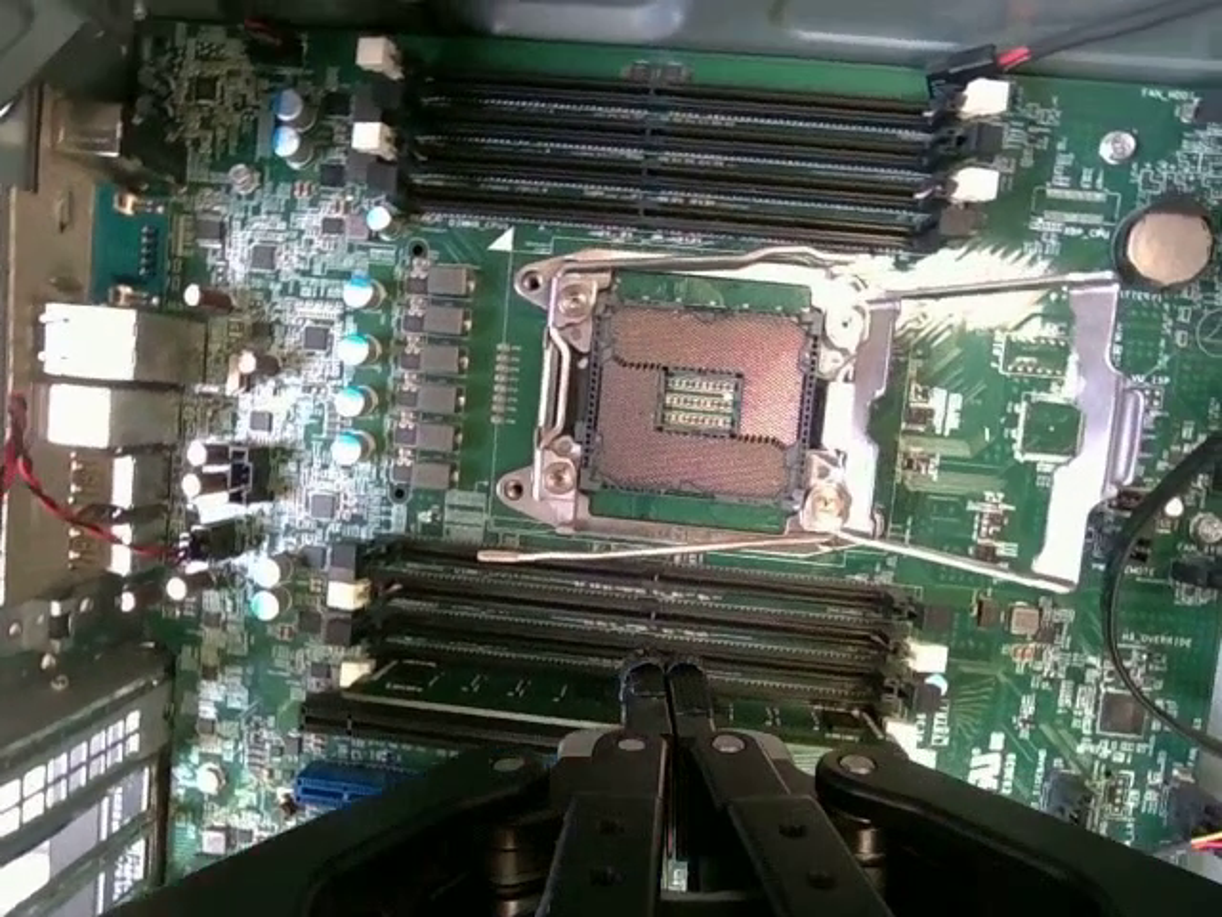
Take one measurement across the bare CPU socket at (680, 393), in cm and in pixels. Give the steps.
Real size ~ 8.4 cm
Opposite edges: (541, 380), (868, 411)
Size in the image = sqrt((868 - 541)**2 + (411 - 380)**2) = 328 px
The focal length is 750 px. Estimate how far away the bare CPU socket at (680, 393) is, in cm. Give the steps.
Distance = focal length * real size / size in the image = 750 * 8.4 / 328 = 19.2 cm
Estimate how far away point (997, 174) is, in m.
0.173
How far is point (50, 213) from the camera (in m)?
0.182
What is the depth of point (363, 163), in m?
0.195
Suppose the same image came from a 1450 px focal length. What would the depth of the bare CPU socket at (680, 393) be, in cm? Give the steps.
Distance = focal length * real size / size in the image = 1450 * 8.4 / 328 = 37.1 cm
